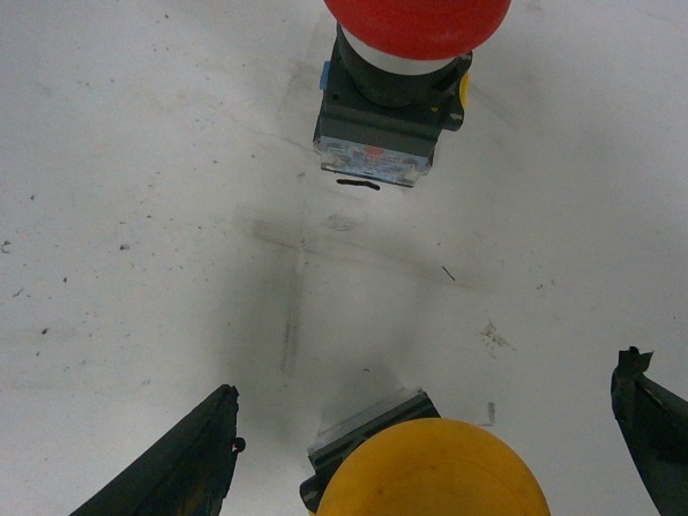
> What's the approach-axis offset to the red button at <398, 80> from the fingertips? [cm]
around 3.4 cm
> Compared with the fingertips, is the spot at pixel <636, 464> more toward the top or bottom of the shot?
bottom
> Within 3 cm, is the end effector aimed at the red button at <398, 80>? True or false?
false
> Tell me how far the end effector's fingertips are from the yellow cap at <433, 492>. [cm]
around 3.2 cm
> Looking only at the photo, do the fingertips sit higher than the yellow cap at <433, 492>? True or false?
true
